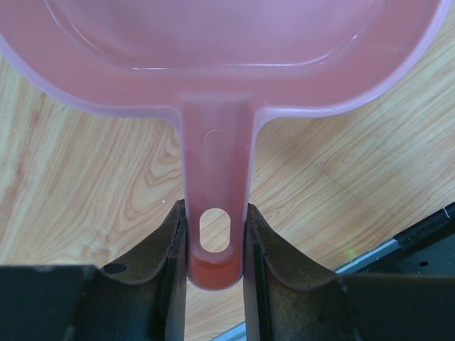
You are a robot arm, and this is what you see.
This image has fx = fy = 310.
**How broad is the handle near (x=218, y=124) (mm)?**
Looks like 24mm.

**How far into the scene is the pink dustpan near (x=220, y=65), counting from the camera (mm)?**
Roughly 123mm from the viewpoint.

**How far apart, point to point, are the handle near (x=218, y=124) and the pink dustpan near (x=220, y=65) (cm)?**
About 3.2cm.

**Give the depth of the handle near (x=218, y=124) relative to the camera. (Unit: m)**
The depth is 0.106m.

